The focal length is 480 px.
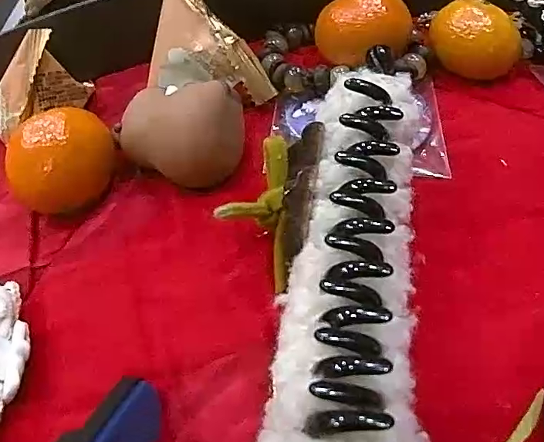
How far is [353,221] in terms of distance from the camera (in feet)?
0.36

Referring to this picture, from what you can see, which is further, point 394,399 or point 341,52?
point 341,52

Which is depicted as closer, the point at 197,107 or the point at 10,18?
the point at 197,107

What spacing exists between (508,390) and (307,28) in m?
0.17

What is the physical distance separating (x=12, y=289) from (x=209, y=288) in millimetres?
63

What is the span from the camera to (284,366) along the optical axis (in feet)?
0.29

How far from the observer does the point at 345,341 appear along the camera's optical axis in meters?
0.09

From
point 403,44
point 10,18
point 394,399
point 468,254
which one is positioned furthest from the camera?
point 10,18

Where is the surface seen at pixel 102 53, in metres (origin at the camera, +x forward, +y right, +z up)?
(0.197, -0.079, 0.075)

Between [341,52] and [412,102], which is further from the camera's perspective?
[341,52]

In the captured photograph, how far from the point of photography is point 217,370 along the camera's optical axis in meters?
0.12

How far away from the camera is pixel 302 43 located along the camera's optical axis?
0.660 feet

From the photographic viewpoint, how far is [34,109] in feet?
0.53

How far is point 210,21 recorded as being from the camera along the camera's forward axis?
0.534 ft

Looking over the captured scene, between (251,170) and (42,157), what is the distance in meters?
0.07

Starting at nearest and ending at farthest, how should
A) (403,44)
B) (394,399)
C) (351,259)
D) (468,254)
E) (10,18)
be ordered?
(394,399) → (351,259) → (468,254) → (403,44) → (10,18)

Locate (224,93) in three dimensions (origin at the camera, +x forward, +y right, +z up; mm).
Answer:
(146, -16, 40)

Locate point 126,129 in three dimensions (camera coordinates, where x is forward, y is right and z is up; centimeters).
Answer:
(15.0, -4.8, 3.0)

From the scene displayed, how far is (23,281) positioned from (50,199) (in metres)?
0.03

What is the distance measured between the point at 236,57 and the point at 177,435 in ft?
0.41

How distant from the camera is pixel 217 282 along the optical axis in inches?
5.24

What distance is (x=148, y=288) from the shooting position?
134 millimetres

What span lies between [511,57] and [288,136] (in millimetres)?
99
